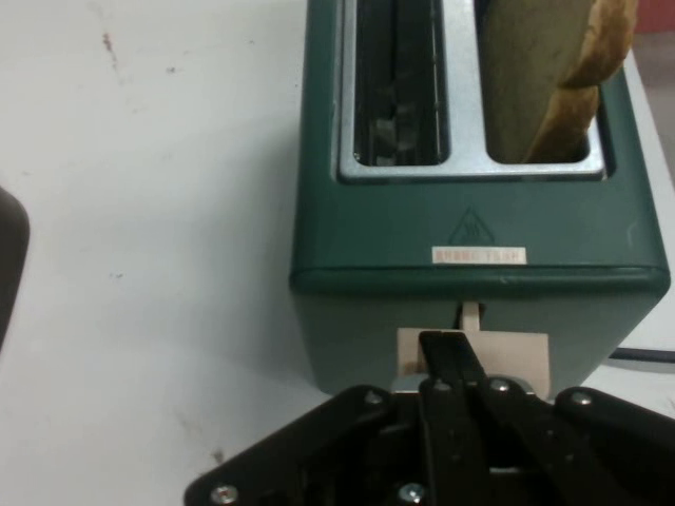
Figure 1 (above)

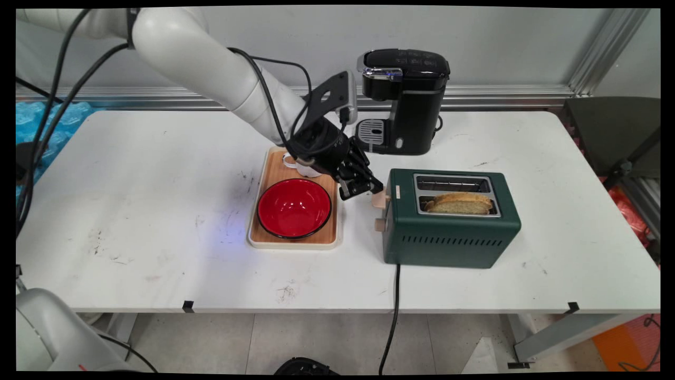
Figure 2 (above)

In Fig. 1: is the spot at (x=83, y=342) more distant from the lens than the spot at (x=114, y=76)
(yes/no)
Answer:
no
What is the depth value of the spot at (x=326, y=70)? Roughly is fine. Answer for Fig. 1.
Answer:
26 cm
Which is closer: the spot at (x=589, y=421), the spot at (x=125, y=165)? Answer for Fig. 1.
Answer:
the spot at (x=589, y=421)
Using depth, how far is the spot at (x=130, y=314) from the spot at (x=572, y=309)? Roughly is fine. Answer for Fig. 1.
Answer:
26 cm
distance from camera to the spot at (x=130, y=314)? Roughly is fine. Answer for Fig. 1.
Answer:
38 cm
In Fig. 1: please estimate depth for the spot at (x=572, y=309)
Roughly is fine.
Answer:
22 cm
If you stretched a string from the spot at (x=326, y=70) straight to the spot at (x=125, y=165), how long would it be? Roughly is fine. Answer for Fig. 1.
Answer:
23 cm
